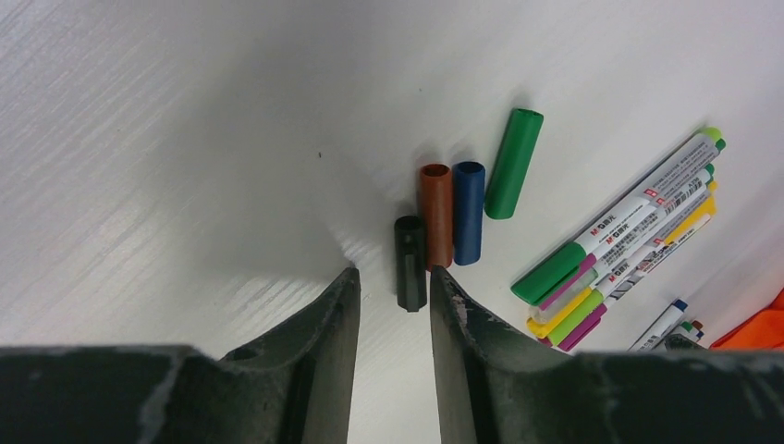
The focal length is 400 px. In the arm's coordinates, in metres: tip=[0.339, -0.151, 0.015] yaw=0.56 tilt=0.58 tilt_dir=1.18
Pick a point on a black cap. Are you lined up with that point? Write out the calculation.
Black cap: at (411, 264)
Going straight down, the gripper lands at: (392, 271)
Gap right in the image ≈ 0.006 m
Gap up in the image ≈ 0.004 m
Image right, in the arm's axes = (cos(yaw), sin(yaw)) = (cos(0.56), sin(0.56)) = (0.847, 0.531)
Image up, in the arm's axes = (-sin(yaw), cos(yaw)) = (-0.531, 0.847)
Move = gap right × image right + gap up × image up = 0.006 × (0.847, 0.531) + 0.004 × (-0.531, 0.847) = (0.003, 0.007) m
Target = tip + move = (0.339, -0.151) + (0.003, 0.007) = (0.342, -0.144) m
Distance to move = √(0.003² + 0.007²) = 0.008 m
Lined up (within 0.02 m)? 0.008 < 0.02, so yes
